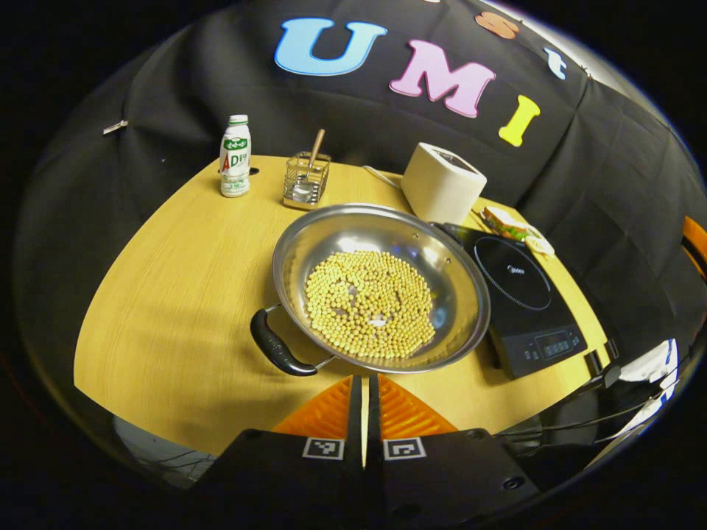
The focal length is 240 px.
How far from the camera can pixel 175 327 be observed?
0.719 feet

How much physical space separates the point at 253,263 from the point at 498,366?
406mm

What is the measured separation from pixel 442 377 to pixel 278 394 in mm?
198

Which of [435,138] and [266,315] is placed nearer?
[266,315]

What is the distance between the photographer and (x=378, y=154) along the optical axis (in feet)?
2.563

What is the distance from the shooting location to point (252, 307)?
27.7 centimetres

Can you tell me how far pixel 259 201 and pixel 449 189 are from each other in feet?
1.301

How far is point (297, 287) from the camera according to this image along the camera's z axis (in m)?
0.291

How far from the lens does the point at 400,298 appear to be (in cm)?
32.6

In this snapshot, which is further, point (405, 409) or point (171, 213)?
point (171, 213)

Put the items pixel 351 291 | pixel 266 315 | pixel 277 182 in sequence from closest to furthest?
1. pixel 266 315
2. pixel 351 291
3. pixel 277 182

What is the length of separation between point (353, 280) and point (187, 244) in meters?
0.279

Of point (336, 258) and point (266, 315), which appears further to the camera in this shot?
point (336, 258)

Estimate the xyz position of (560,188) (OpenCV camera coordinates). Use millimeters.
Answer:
(1050, -463, 807)

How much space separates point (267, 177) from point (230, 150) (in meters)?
0.181

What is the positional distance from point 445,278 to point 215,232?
0.384 metres

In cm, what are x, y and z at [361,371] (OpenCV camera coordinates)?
(0.7, 13.7, 24.6)

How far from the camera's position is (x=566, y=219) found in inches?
33.07

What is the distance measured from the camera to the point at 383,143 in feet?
2.452

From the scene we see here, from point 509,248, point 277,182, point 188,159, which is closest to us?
point 509,248

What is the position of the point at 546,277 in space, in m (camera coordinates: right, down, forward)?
(0.418, 0.028, 0.394)

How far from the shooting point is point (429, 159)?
1.571 feet

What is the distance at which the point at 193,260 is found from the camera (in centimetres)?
29.9
